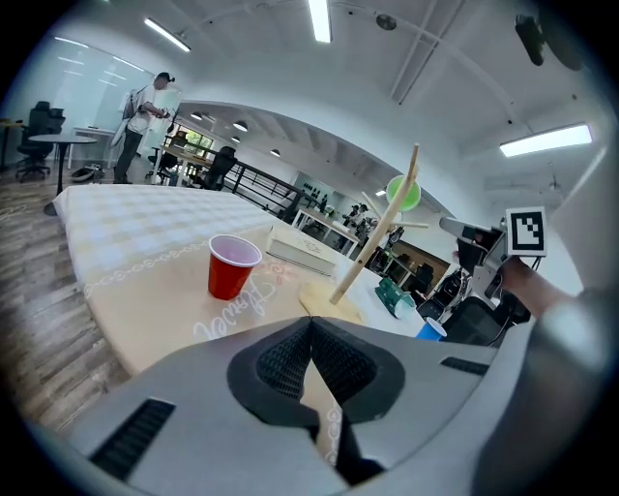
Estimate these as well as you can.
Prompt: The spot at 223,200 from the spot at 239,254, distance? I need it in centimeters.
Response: approx. 55.4 centimeters

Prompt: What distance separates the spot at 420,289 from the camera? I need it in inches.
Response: approx. 107.3 inches

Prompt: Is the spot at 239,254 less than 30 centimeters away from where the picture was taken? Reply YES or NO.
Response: YES

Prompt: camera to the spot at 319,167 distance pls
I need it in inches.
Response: approx. 174.4 inches

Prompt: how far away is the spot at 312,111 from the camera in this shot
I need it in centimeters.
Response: approx. 223.0 centimeters

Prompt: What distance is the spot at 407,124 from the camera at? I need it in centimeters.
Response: approx. 200.6 centimeters

